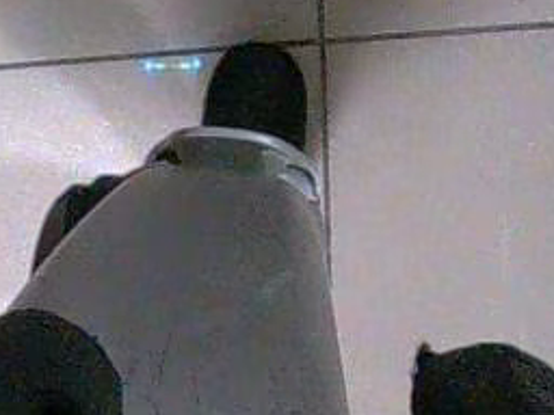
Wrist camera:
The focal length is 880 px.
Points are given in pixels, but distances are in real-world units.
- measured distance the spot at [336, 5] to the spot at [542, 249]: 19 cm.
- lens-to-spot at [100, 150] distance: 54 cm.
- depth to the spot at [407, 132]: 53 cm.
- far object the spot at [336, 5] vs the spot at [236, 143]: The spot at [336, 5].
